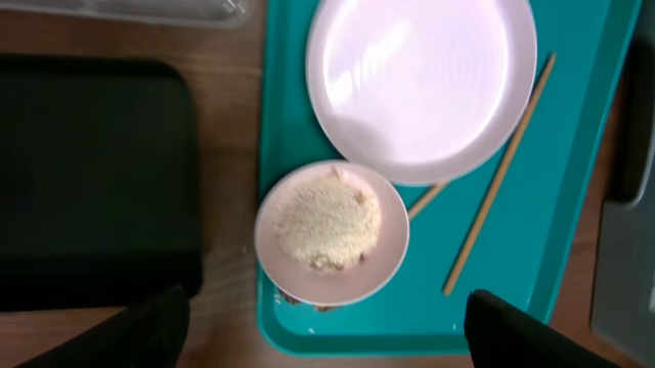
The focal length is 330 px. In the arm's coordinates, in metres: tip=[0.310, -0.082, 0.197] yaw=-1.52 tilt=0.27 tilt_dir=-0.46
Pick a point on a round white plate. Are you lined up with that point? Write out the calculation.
Round white plate: pixel (422, 64)
Spot straight below the gripper: (298, 178)
Offset right in the image ~ 0.104 m
Offset up in the image ~ 0.091 m
Image right, in the arm's axes = (cos(yaw), sin(yaw)) = (cos(-1.52), sin(-1.52)) = (0.051, -0.999)
Image up, in the arm's axes = (-sin(yaw), cos(yaw)) = (0.999, 0.051)
Move = offset right * image right + offset up * image up = 0.104 * (0.051, -0.999) + 0.091 * (0.999, 0.051) = (0.096, -0.099) m
New position = tip + move = (0.310, -0.082) + (0.096, -0.099) = (0.406, -0.181) m
Length of the move = sqrt(0.096**2 + (-0.099)**2) = 0.138 m
Lined up (within 0.02 m)? 0.138 >= 0.02, so no
